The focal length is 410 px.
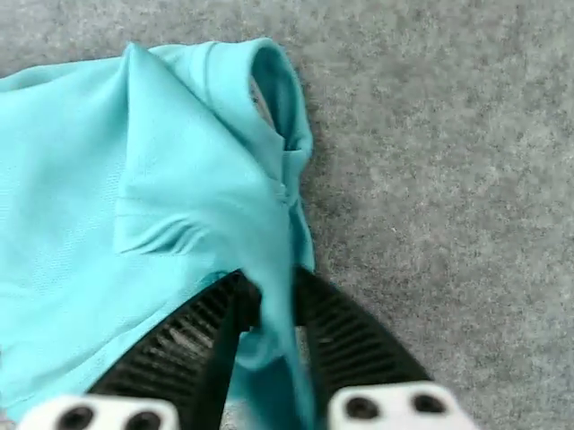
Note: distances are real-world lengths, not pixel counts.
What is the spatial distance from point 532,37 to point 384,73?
0.206 ft

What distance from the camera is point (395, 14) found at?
16.8cm

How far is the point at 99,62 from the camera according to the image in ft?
0.530

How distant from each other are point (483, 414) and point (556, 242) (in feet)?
0.338

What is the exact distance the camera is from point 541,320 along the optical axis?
0.684 feet

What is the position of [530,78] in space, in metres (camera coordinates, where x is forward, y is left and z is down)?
(0.175, -0.108, -0.057)

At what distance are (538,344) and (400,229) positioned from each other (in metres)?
0.100

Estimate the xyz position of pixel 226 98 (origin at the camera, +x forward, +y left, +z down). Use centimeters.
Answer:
(14.4, 1.8, -4.0)

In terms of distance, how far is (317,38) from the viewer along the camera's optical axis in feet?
0.560

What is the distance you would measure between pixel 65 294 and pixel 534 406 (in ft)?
0.814

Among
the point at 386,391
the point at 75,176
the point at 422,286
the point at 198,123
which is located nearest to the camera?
the point at 386,391

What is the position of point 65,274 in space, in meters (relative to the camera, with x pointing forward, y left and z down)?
(0.174, 0.090, 0.027)

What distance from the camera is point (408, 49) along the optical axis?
0.172 meters

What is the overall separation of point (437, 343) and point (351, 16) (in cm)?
16.3

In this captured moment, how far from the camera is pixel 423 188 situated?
0.619 ft

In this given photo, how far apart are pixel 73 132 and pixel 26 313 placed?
0.083m

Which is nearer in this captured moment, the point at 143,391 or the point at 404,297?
the point at 143,391

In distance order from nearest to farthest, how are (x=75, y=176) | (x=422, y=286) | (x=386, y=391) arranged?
(x=386, y=391), (x=75, y=176), (x=422, y=286)

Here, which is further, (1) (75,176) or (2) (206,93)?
(1) (75,176)

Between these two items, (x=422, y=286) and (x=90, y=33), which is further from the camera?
(x=422, y=286)

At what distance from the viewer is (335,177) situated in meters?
0.187

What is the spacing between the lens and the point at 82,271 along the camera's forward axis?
0.566 feet

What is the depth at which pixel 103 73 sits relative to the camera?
15.9 centimetres
